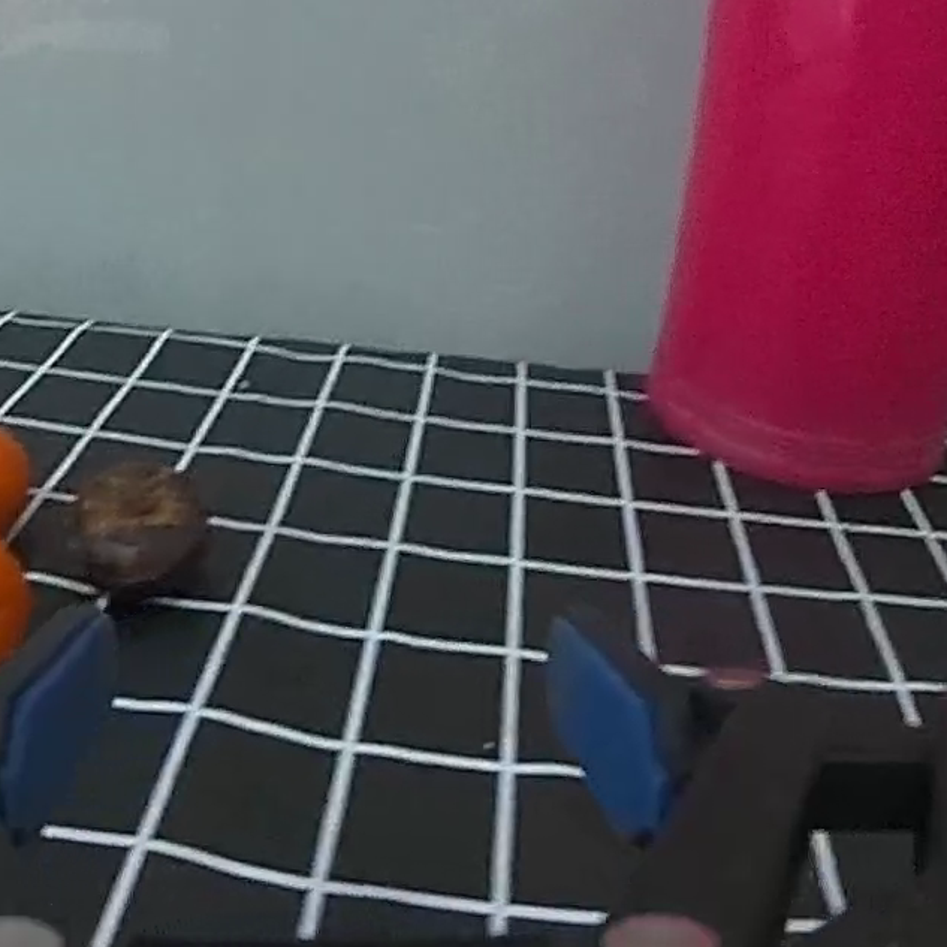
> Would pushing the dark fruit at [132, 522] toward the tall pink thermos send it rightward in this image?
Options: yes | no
yes
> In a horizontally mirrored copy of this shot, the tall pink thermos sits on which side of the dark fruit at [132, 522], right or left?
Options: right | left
left
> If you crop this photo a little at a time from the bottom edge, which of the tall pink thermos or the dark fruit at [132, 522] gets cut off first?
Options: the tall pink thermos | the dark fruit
the dark fruit
